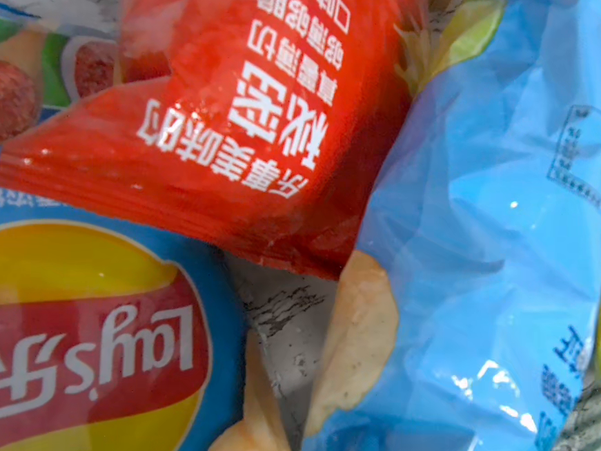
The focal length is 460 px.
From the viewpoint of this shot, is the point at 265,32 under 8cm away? nope
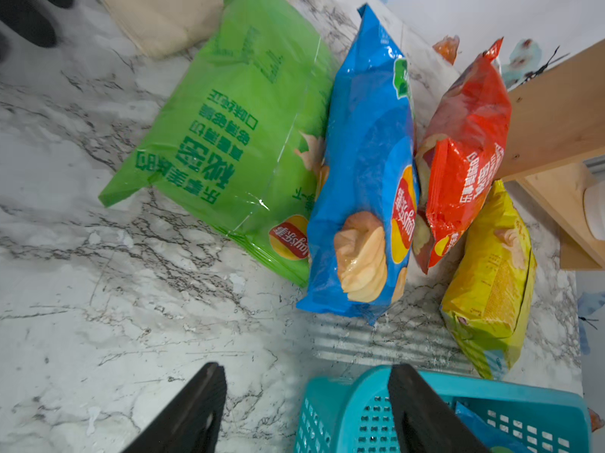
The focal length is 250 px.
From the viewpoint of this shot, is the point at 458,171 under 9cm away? nope
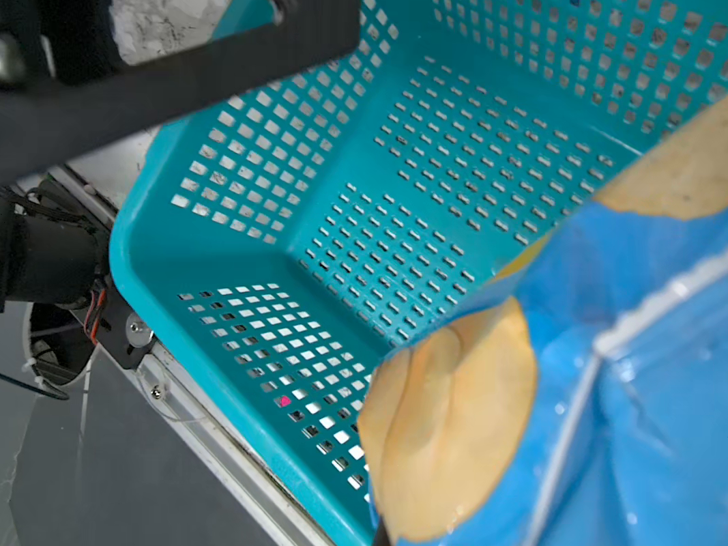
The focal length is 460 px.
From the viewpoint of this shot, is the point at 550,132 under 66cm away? yep
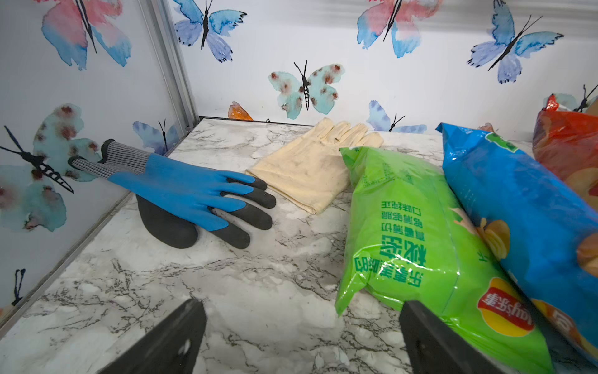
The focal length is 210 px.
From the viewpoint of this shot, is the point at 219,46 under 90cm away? yep
